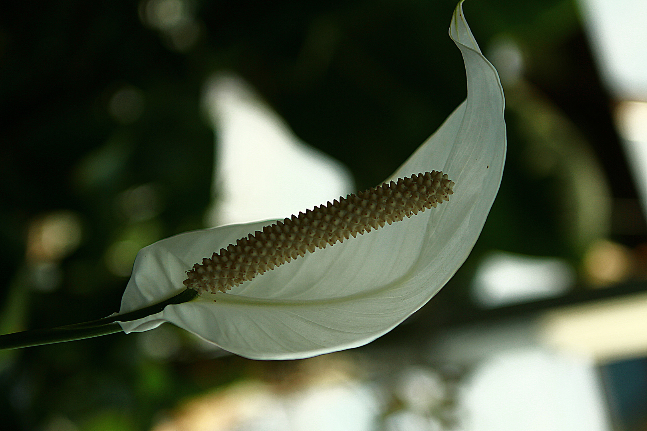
How big is the spadix bumps located at x=318, y=230 along its longest side? (Unit: millimetres)
Answer:
53 mm
will need to grip the spadix bumps located at x=318, y=230, how wide is it
(Unit: millimetres)
Answer:
7 mm
Camera distance of the spadix bumps located at x=318, y=230? (Unit: millimetres)
Answer:
138 mm
